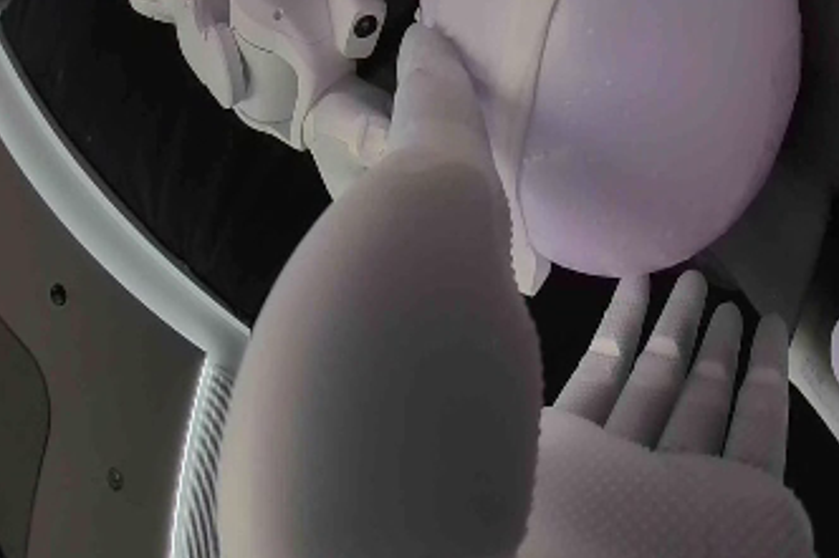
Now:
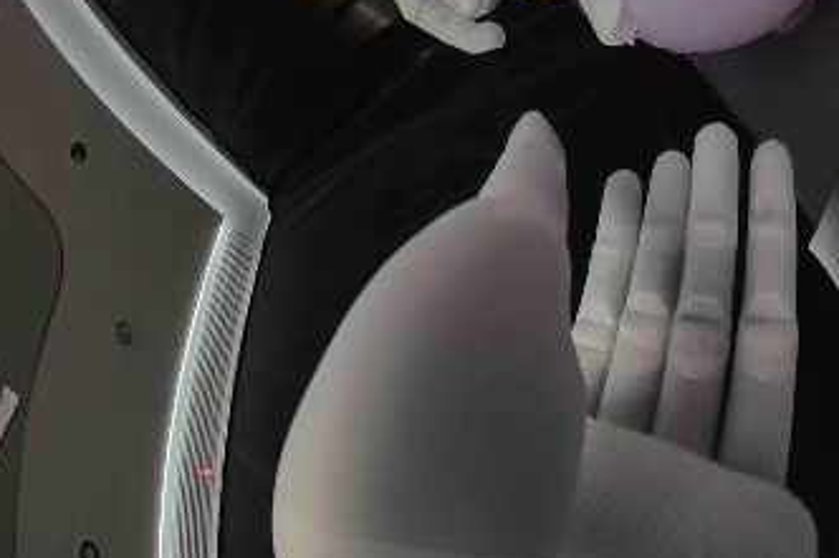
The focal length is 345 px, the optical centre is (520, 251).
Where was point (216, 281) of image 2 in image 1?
[203, 418]
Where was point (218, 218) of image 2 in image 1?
[201, 354]
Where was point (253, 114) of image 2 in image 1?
[228, 249]
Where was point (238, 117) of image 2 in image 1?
[214, 252]
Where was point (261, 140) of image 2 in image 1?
[238, 273]
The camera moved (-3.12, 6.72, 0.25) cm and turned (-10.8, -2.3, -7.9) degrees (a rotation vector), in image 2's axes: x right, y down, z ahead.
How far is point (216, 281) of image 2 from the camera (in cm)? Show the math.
Match in image 1: (203, 418)
Lens distortion: too large to triangulate
Depth ≈ 109.7 cm
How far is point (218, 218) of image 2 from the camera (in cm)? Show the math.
Match in image 1: (201, 354)
Lens distortion: too large to triangulate
Depth ≈ 112.3 cm
